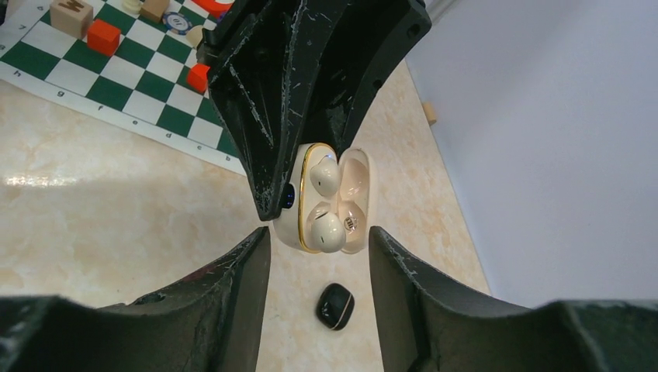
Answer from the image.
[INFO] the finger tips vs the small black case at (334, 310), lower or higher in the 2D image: higher
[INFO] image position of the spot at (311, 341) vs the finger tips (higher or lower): lower
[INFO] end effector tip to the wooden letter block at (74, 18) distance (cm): 41.0
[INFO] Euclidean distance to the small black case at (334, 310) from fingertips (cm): 28.5
